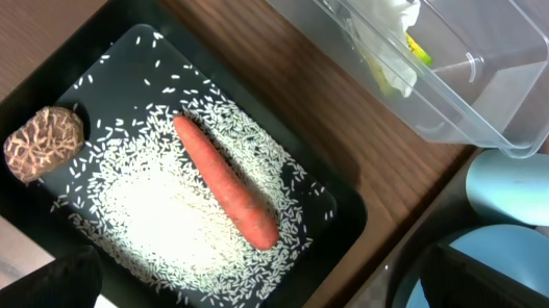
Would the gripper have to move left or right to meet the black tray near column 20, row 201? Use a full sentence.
To line up with the black tray near column 20, row 201, the gripper must shift left.

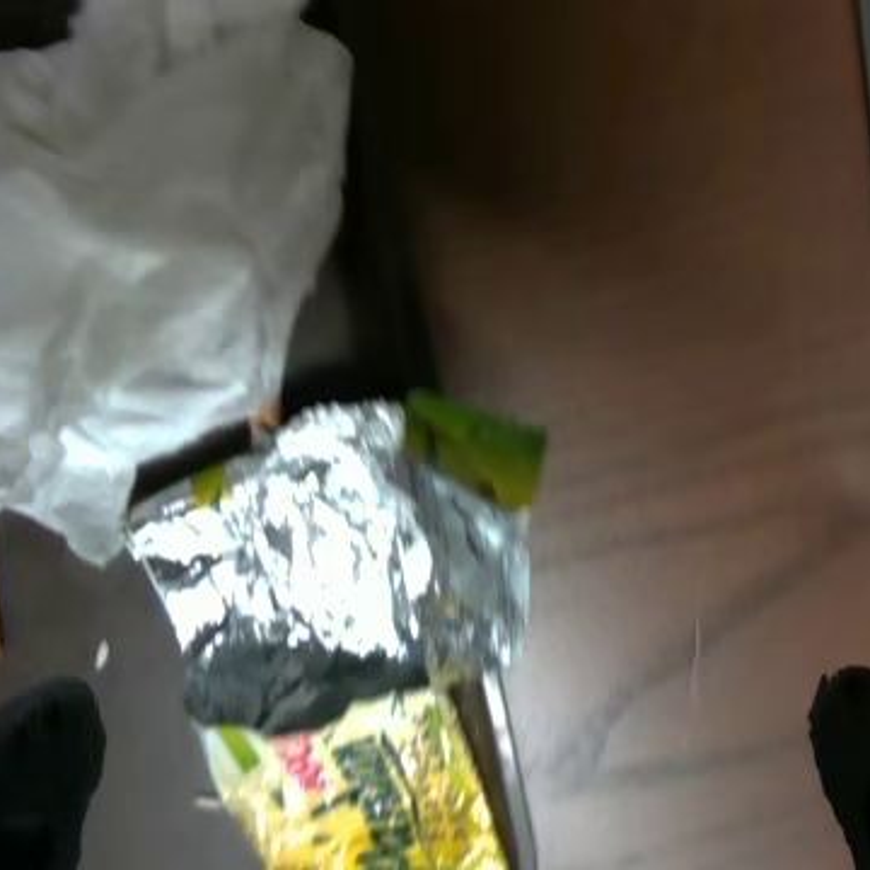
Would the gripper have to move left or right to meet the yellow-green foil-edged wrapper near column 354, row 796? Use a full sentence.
To line up with the yellow-green foil-edged wrapper near column 354, row 796, the gripper must shift left.

